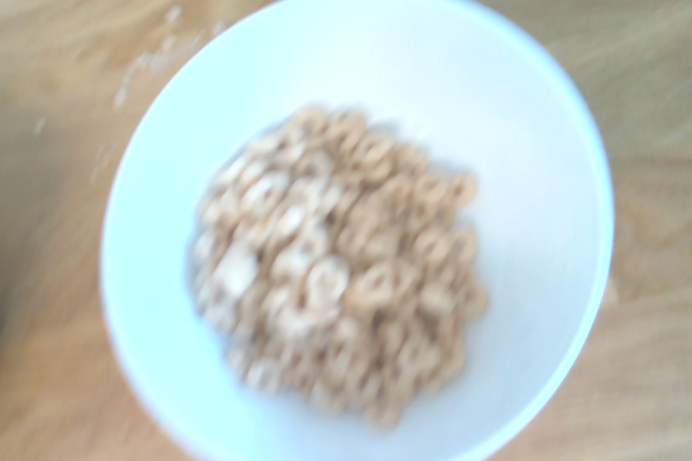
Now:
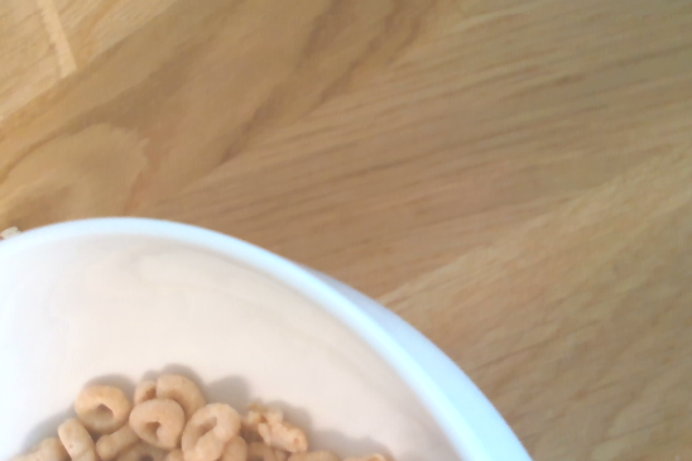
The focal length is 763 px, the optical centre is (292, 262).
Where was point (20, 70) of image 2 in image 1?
out of view
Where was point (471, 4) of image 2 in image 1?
out of view
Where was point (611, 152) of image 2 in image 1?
[559, 27]
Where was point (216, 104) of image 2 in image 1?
out of view
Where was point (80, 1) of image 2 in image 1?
out of view
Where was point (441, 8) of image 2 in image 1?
out of view
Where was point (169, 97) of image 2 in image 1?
out of view
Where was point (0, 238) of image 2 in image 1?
[165, 14]
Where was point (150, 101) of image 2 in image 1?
out of view
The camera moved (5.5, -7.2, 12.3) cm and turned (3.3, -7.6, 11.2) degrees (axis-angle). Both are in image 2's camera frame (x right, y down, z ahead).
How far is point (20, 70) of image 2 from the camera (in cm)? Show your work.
Same point in image 1: out of view, so can't triangulate
Depth by eye ≈ 22.8 cm
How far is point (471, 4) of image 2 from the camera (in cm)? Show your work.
Same point in image 1: out of view, so can't triangulate
Depth by eye ≈ 18.3 cm
